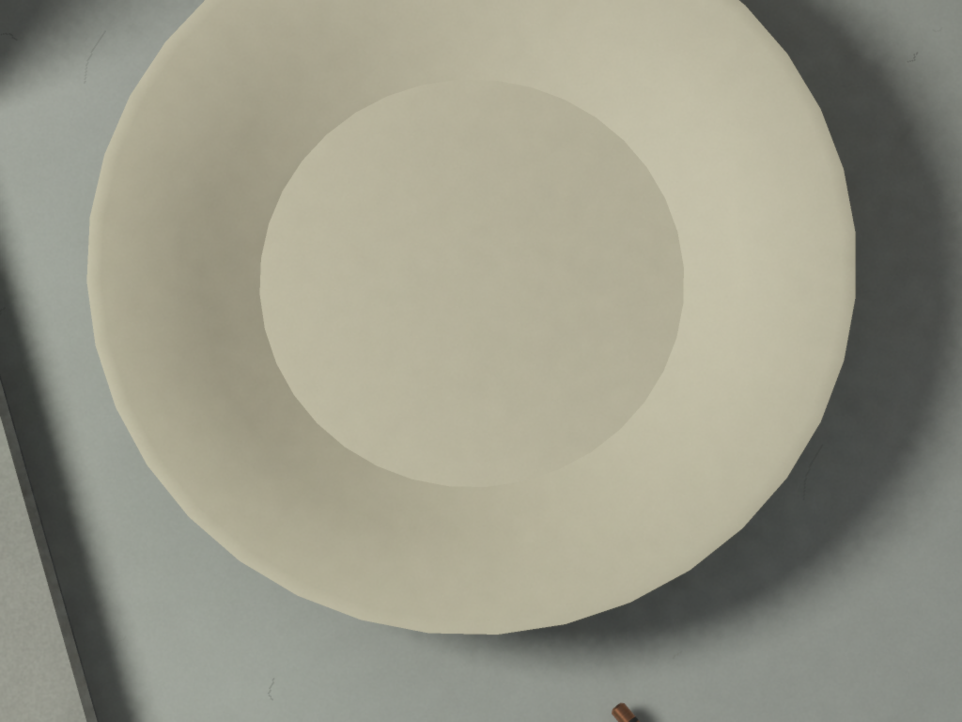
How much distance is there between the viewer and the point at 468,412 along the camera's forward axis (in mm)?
871

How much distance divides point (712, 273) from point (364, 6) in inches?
3.71

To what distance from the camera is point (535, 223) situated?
0.882m

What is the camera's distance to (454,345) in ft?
2.870

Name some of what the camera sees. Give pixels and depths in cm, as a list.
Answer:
- plate (472, 293): 87.8 cm

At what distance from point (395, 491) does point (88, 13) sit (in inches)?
5.02

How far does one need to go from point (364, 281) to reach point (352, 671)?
3.29 inches

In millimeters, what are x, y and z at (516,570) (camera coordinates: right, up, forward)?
(7, -43, 850)

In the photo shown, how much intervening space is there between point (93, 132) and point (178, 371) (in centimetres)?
6.3

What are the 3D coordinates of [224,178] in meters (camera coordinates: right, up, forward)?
(-0.054, 0.039, 0.878)

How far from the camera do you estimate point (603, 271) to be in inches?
34.60

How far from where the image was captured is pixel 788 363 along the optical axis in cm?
86.0

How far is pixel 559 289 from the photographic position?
0.878 metres

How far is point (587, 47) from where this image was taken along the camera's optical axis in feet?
2.908

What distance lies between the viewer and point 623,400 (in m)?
0.871
